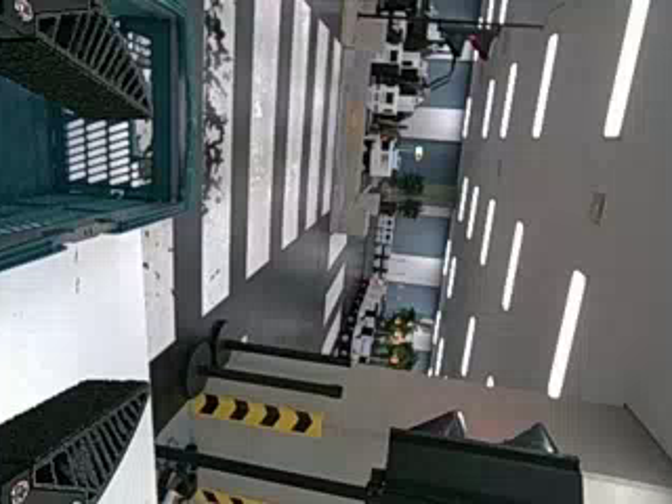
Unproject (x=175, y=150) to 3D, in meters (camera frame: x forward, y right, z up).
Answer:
(0.460, -0.165, 0.104)

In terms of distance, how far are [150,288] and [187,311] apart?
45.2 cm

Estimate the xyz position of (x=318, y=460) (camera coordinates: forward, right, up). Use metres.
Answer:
(2.609, -0.105, -1.201)

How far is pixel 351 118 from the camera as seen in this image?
6.951 m

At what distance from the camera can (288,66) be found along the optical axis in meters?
3.774

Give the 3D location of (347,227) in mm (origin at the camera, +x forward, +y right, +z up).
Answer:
(6802, 164, 361)

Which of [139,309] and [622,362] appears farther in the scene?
[622,362]

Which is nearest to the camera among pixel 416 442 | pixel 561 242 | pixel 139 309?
pixel 139 309

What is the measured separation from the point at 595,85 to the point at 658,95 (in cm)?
127.5

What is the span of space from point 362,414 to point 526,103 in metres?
5.907

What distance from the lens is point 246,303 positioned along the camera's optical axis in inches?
137.39

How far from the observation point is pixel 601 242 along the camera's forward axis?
3.711m

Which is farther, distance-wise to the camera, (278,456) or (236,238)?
(236,238)

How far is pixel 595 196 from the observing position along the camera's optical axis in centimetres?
384.5

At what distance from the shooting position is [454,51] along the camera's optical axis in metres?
5.969

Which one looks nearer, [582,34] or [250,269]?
[250,269]

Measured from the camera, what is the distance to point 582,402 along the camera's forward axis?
3026 millimetres

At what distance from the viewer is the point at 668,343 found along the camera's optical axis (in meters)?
2.661

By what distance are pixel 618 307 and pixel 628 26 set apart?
219.7 centimetres

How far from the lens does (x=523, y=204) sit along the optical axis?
6359 millimetres

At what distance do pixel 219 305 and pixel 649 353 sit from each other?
270.5 centimetres

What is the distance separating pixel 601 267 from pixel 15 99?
4031 mm

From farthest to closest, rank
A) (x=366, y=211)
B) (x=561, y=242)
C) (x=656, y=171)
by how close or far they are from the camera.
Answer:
(x=366, y=211), (x=561, y=242), (x=656, y=171)
